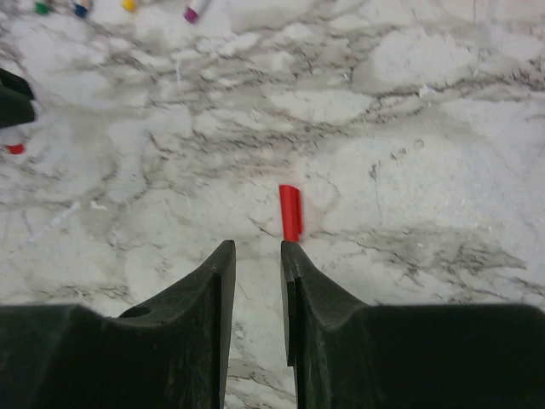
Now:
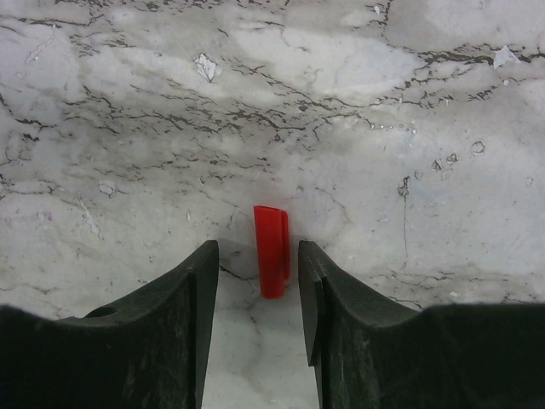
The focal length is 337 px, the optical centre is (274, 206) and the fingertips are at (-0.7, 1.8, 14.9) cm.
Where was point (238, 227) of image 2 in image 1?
[271, 202]
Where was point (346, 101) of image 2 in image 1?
[332, 124]
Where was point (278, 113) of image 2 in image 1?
[294, 134]
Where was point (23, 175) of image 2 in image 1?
[157, 178]
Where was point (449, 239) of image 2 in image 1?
[409, 204]
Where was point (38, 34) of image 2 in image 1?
[175, 108]
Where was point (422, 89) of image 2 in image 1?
[377, 113]
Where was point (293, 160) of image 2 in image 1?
[303, 160]
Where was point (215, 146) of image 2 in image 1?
[259, 155]
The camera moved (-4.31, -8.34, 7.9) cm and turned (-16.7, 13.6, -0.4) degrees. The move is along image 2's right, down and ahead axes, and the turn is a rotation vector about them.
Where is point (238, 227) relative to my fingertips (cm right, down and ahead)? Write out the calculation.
In image 1: (271, 202)
Lens distortion: small
With the camera's turn undone = (271, 202) rotated by (16.7, -13.6, 0.4) degrees = (187, 98)
Disparity in y = 98 - 227 = -129 px
Pixels from centre = 98 - 206 = -108 px
Depth = (focal length * move down - pixels from centre * move ahead) / disparity = (337 * (-8.34) - (-108) * 7.9) / (-129) = (-2810.58 - (-853.2)) / (-129) = -1957.38 / (-129) = 15.2 cm
Right of the camera = (x - centre x) * depth / focal length = (238 - 274) * 15.2 / 337 = -1.6 cm
Down from the camera = (y - centre y) * depth / focal length = (227 - 206) * 15.2 / 337 = 0.9 cm
From the fingertips = (right, down, depth) - fingertips = (-1.6, 0.9, 15.2) - (-0.7, 1.8, 14.9) = (-0.9, -0.9, 0.3) cm
Between the fingers? maybe
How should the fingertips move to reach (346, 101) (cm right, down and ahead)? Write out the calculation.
In image 1: (332, 124)
Lens distortion: small
With the camera's turn undone = (332, 124) rotated by (16.7, -13.6, 0.4) degrees = (254, 10)
Disparity in x = 254 - 346 = -92 px
Pixels from centre = 254 - 274 = -20 px
Depth = (focal length * move right - pixels from centre * move ahead) / disparity = (337 * (-4.31) - (-20) * 7.9) / (-92) = (-1452.47 - (-158)) / (-92) = -1294.47 / (-92) = 14.1 cm
Right of the camera = (x - centre x) * depth / focal length = (346 - 274) * 14.1 / 337 = 3.0 cm
Down from the camera = (y - centre y) * depth / focal length = (101 - 206) * 14.1 / 337 = -4.4 cm
From the fingertips = (right, down, depth) - fingertips = (3.0, -4.4, 14.1) - (-0.7, 1.8, 14.9) = (3.7, -6.2, -0.8) cm
Between the fingers? no
